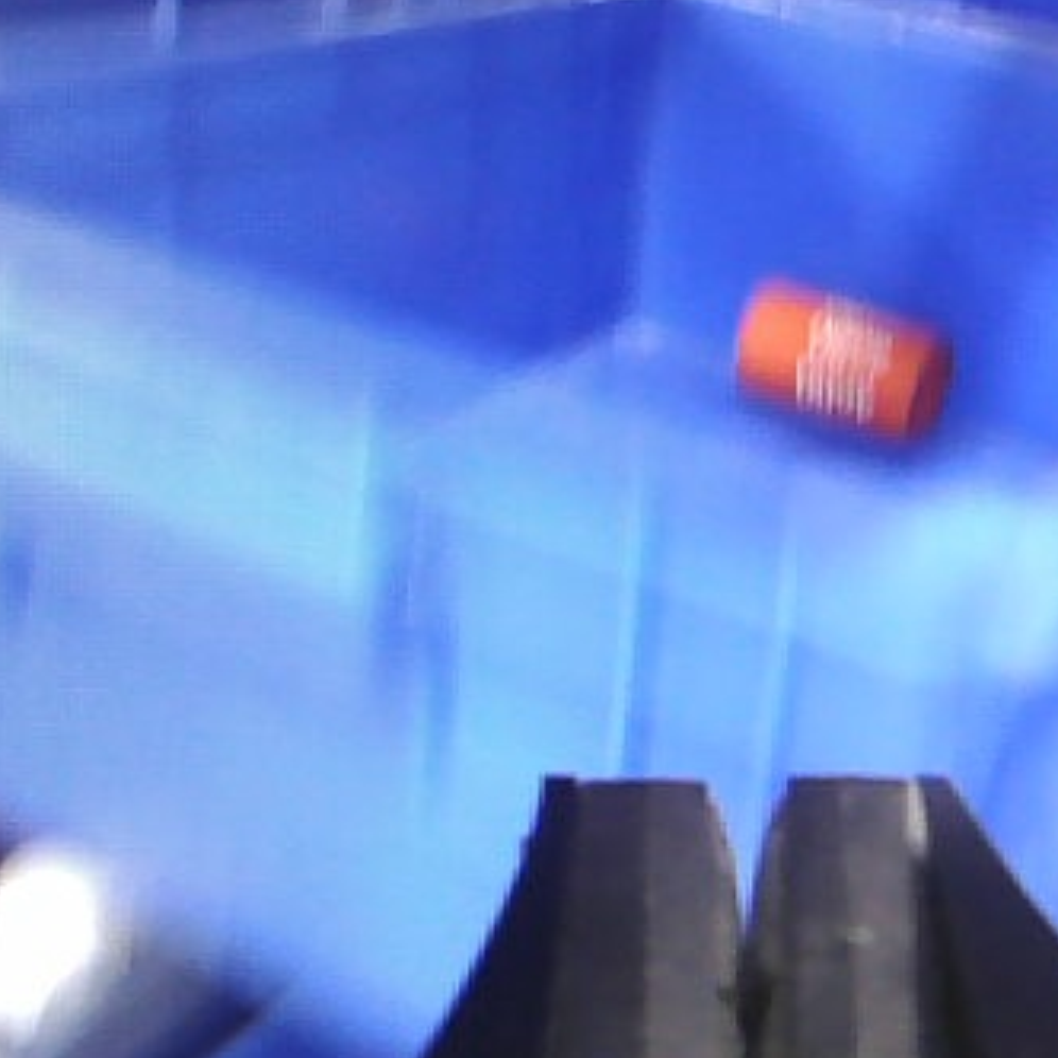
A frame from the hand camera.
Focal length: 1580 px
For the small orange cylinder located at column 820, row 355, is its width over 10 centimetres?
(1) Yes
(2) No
2
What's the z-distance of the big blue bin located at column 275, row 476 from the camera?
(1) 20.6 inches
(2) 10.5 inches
2
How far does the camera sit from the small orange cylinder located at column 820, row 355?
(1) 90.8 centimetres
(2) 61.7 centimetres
2
